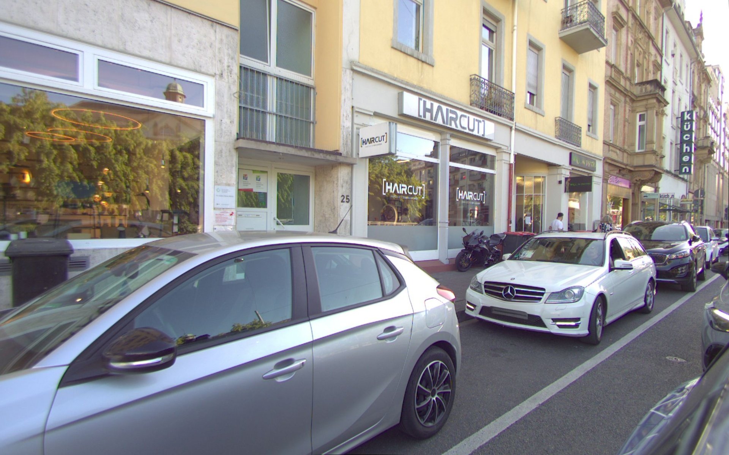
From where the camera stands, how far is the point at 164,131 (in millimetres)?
8601

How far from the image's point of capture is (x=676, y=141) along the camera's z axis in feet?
95.3

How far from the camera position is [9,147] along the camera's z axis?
506 inches

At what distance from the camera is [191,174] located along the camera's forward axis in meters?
7.11

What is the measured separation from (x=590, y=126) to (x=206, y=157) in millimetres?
18162

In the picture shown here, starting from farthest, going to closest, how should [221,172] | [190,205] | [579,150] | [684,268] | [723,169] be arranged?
[723,169], [579,150], [684,268], [190,205], [221,172]

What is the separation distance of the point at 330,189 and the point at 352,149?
953 mm

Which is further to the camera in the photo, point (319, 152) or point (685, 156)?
point (685, 156)

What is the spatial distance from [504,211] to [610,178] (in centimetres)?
1025

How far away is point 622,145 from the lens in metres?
19.6

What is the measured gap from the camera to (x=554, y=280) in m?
4.90

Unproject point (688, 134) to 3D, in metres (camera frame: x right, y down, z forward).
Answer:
(25.21, -6.60, 28.91)

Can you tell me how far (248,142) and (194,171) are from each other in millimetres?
1542

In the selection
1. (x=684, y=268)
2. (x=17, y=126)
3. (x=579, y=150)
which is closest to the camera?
(x=684, y=268)

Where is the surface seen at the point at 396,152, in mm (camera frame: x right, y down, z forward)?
(901, -1635, 9059)

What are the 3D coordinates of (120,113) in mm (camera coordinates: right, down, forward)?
(-3809, -1687, 6003)

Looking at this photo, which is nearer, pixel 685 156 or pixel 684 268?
pixel 684 268

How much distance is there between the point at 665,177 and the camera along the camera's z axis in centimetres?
2626

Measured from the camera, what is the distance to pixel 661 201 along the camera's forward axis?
84.1ft

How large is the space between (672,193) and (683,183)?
766cm

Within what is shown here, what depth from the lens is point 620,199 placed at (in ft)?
70.9

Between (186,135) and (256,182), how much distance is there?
160cm

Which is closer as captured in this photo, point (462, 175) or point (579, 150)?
point (462, 175)
